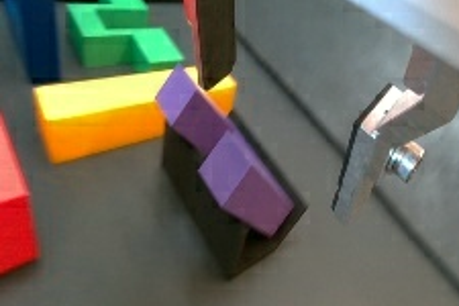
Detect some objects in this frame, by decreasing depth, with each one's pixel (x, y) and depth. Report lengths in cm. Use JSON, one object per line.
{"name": "yellow block", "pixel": [90, 117], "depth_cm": 28.1}
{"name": "black block", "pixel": [235, 247], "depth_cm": 25.3}
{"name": "purple block", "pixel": [186, 109], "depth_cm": 24.8}
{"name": "purple block", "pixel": [235, 176], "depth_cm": 21.7}

